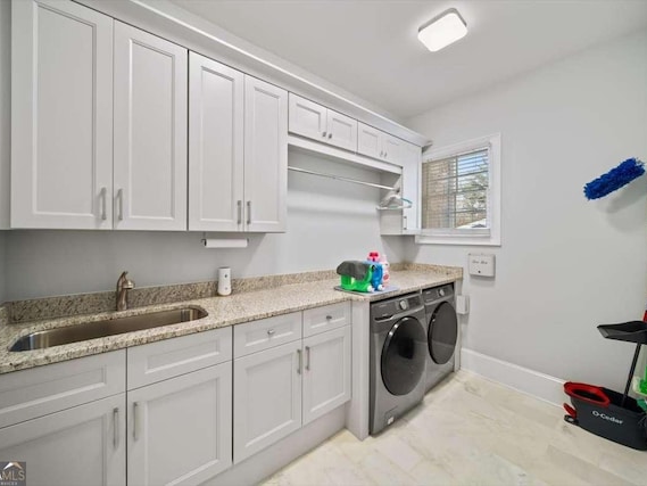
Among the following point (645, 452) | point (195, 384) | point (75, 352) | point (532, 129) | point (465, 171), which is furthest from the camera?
point (465, 171)

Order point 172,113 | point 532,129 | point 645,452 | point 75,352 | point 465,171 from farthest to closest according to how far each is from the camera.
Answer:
point 465,171, point 532,129, point 645,452, point 172,113, point 75,352

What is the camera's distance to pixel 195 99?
1.44 m

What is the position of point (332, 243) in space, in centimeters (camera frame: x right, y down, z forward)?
(8, 0, 255)

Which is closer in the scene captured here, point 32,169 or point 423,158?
point 32,169

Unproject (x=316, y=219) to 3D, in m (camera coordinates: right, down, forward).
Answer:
(-0.07, -0.22, 2.43)

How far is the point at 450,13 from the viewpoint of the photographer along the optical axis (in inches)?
64.6

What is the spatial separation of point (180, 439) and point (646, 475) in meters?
2.47

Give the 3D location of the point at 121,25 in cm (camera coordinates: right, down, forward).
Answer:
(-98, -104, 123)

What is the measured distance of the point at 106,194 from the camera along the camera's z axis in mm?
1220

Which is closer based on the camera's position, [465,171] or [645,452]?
[645,452]

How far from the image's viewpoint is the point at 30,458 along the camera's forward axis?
0.86m

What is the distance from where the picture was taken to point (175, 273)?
1.68 metres

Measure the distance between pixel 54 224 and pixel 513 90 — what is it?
11.1 feet

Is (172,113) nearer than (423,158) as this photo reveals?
Yes

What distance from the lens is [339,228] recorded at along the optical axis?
8.56 feet

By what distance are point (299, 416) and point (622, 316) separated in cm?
231

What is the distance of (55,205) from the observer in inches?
43.8

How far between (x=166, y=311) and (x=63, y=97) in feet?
3.74

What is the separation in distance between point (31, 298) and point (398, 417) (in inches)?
91.6

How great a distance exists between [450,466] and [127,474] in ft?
5.41

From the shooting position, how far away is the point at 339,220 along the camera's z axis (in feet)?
8.57

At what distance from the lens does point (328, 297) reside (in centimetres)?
171
